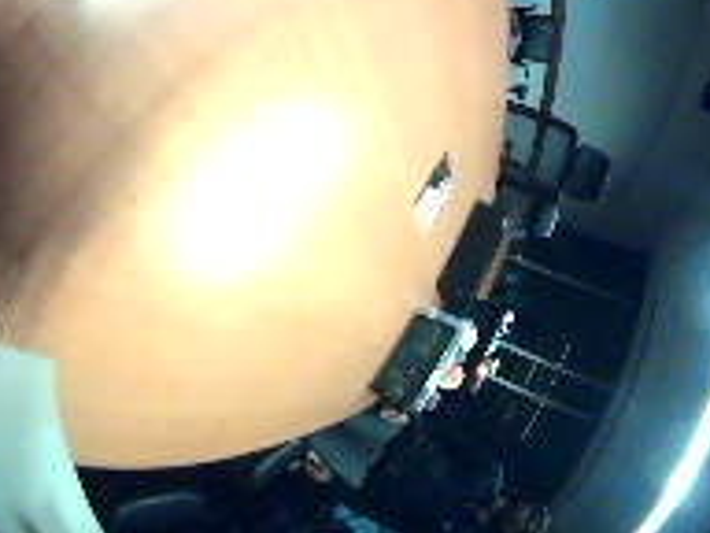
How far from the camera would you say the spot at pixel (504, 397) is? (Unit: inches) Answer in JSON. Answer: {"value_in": 171.0}
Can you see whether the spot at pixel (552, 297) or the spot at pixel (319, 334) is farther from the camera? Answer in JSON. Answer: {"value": "spot at pixel (552, 297)"}
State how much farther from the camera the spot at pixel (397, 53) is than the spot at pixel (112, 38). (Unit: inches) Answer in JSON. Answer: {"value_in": 8.2}
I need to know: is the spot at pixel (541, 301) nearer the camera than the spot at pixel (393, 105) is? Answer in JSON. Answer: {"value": false}
